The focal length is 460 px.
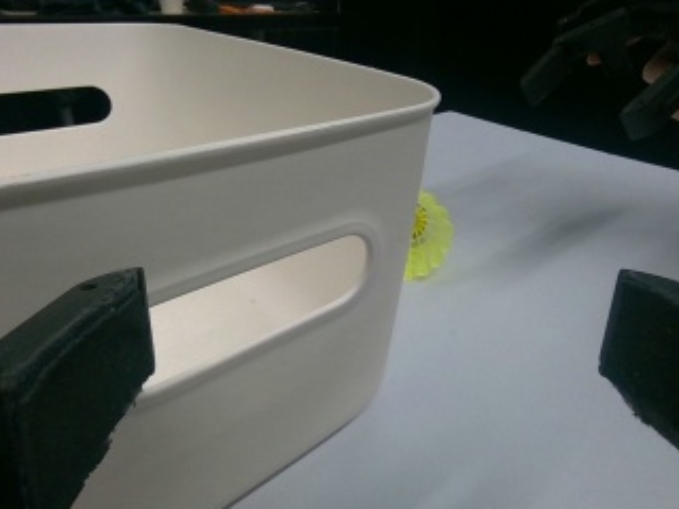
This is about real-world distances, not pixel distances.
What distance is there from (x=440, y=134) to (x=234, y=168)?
22.95 inches

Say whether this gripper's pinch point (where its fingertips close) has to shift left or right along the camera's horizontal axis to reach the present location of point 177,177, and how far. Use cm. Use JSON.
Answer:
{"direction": "left", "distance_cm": 4.5}

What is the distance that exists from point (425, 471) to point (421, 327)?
0.323 feet

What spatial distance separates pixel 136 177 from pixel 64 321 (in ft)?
0.132

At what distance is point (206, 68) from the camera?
0.901 ft

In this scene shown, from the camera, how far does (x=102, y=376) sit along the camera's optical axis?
6.8 cm

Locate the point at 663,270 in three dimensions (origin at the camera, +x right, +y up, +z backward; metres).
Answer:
(0.246, -0.012, -0.351)

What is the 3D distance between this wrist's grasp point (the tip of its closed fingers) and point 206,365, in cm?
5.5

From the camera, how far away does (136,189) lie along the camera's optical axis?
0.095 m

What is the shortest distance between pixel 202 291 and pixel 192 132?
0.340 ft

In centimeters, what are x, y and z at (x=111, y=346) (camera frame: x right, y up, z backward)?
(-3.5, -1.4, -6.9)

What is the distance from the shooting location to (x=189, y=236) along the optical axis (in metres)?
0.109

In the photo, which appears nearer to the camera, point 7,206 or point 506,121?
point 7,206

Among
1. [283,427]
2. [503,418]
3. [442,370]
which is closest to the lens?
[283,427]

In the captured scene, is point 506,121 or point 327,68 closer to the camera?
point 327,68

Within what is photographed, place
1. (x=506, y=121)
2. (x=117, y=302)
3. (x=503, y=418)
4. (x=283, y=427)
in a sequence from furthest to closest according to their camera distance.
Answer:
(x=506, y=121)
(x=503, y=418)
(x=283, y=427)
(x=117, y=302)

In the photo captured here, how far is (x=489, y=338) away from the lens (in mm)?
273

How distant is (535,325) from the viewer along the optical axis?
0.286 metres

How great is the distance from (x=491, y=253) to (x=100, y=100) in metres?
0.625

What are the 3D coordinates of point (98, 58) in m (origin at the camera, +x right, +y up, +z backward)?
(-0.157, 0.128, -0.294)

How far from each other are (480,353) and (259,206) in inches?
7.39

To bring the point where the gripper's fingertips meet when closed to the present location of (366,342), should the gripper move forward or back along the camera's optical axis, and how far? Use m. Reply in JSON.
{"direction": "forward", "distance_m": 0.075}

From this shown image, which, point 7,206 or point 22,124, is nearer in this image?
point 7,206

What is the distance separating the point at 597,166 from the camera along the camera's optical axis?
0.559 metres

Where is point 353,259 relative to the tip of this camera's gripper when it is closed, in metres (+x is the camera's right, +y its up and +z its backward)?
(-0.002, 0.004, -0.112)

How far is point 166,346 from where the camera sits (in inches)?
9.75

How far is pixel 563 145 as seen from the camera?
62.9 centimetres
